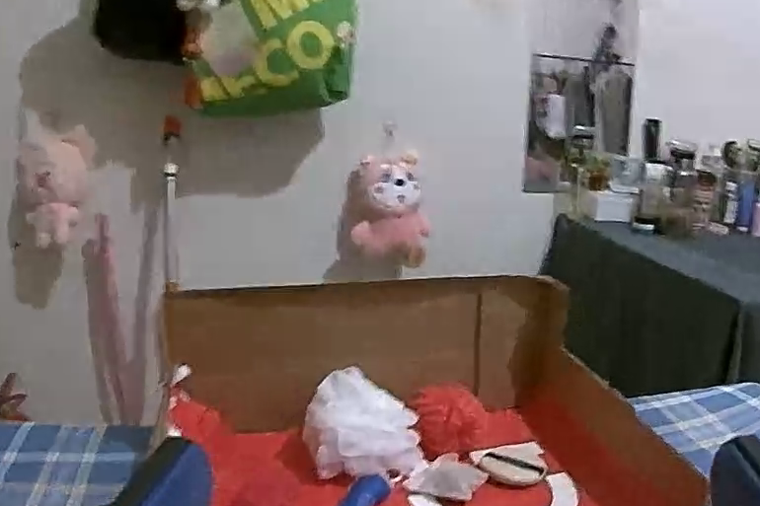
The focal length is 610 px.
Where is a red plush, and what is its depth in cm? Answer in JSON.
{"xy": [455, 422], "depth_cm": 49.1}
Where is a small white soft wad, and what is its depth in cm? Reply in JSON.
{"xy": [356, 427], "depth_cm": 45.0}
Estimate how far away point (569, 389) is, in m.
0.545
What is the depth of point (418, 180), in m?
1.388
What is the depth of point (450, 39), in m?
1.319
